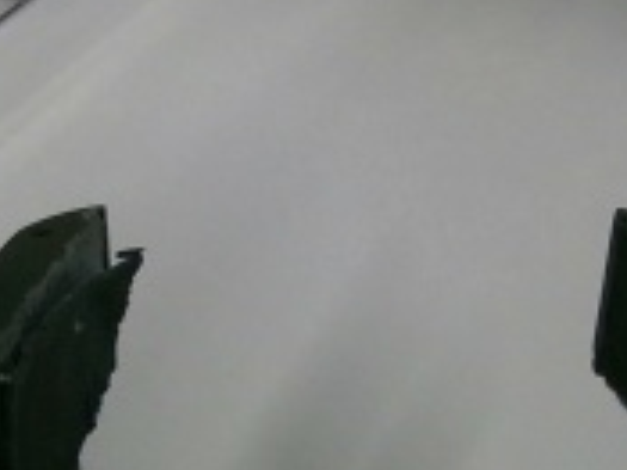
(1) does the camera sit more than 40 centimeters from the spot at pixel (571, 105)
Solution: Nope
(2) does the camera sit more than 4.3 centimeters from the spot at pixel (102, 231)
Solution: Yep
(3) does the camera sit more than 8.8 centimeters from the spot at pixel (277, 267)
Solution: Yep
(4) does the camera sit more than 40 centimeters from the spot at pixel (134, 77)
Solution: Nope
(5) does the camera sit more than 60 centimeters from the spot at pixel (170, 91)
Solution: Nope
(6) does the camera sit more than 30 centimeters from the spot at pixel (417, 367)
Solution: Nope
